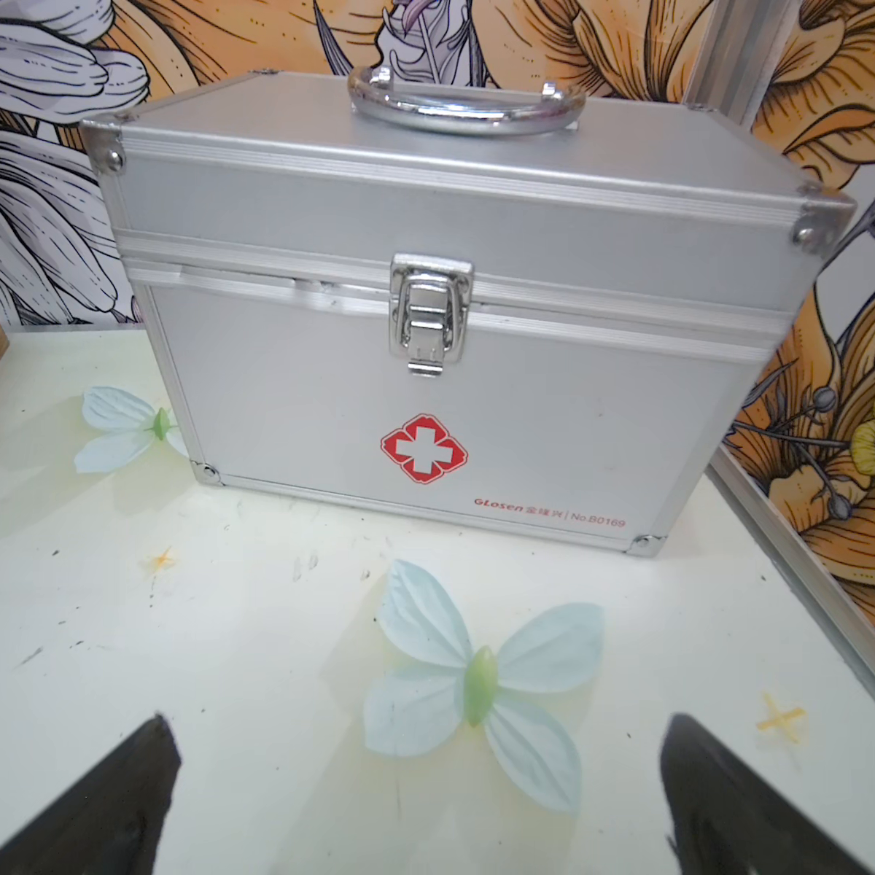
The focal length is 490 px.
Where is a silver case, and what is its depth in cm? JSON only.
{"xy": [641, 235], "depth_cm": 15.9}
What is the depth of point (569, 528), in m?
0.25
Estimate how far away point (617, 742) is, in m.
0.20
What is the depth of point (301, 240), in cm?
17.9
